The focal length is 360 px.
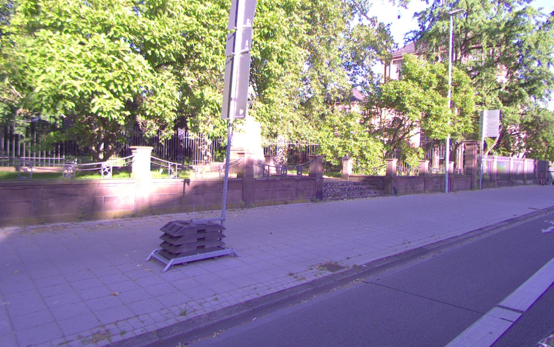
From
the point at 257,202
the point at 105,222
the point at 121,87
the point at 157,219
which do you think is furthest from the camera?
the point at 257,202

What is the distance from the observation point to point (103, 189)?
7.23 metres

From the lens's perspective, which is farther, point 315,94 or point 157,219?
point 315,94

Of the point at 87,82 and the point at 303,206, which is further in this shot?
the point at 303,206

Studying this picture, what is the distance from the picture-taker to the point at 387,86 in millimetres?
18800

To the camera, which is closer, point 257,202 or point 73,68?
point 73,68

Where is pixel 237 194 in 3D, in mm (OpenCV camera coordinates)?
(-1074, 530, 9602)

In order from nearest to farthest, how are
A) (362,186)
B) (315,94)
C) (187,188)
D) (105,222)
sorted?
(105,222), (187,188), (362,186), (315,94)

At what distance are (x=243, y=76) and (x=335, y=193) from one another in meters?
8.58

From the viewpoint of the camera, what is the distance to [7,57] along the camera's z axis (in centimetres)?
596

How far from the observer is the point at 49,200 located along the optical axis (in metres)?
6.56

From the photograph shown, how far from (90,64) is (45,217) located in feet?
9.70

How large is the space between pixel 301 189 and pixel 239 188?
244cm

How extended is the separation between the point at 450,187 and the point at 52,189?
1727cm

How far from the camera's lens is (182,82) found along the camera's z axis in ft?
36.1

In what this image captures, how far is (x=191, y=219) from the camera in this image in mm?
7666

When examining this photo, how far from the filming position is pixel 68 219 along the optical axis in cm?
682

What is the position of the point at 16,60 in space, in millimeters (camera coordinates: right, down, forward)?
(-4356, -1802, 5778)

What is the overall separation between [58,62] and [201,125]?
315cm

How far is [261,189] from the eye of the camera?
10.2 metres

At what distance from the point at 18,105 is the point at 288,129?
88.4ft

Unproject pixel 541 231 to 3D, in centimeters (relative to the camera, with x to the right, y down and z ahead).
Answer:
(608, 128, 867)

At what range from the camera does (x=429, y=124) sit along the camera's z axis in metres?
19.7
